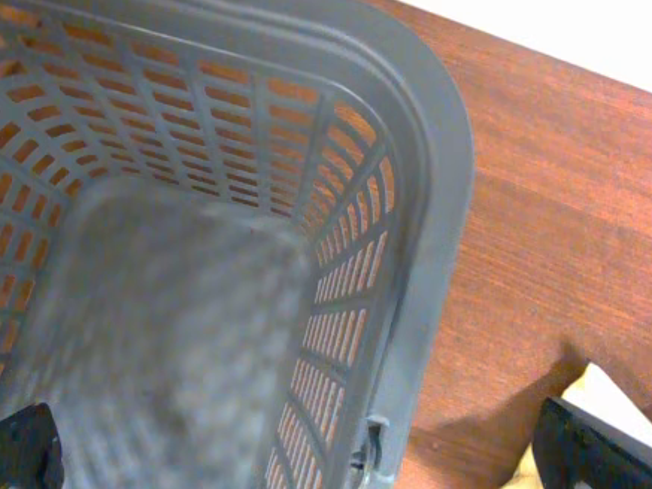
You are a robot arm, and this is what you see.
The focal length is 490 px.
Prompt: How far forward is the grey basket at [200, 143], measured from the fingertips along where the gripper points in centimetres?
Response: About 26.2 centimetres.

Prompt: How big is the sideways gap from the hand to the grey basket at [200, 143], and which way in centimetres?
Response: 6.8 centimetres left to line up with the grey basket at [200, 143].

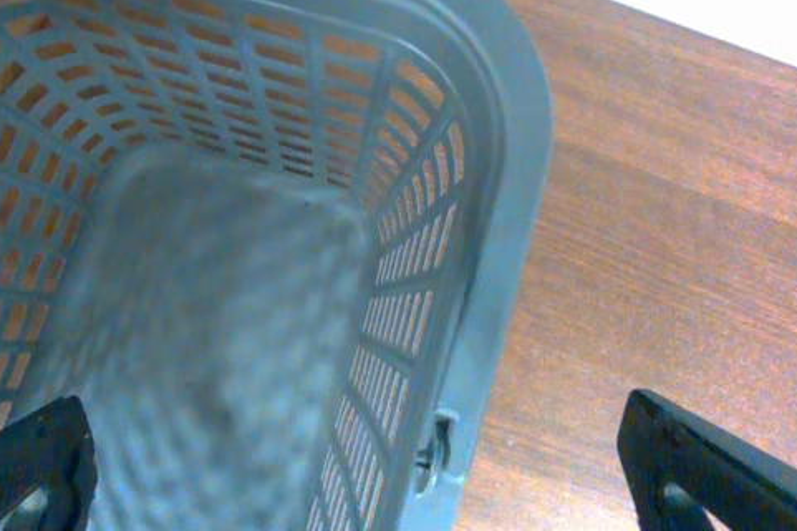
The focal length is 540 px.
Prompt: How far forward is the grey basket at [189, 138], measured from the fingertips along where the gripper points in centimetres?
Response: About 33.5 centimetres.

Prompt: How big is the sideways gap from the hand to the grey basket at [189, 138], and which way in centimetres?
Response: 13.2 centimetres left to line up with the grey basket at [189, 138].

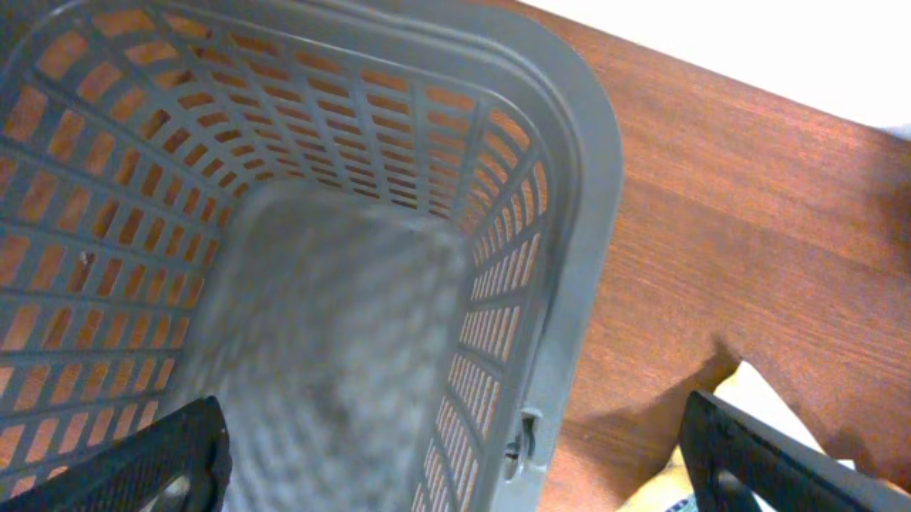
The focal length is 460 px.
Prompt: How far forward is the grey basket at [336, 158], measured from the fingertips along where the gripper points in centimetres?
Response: About 28.3 centimetres.

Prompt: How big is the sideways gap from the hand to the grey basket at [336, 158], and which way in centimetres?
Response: 9.3 centimetres left to line up with the grey basket at [336, 158].

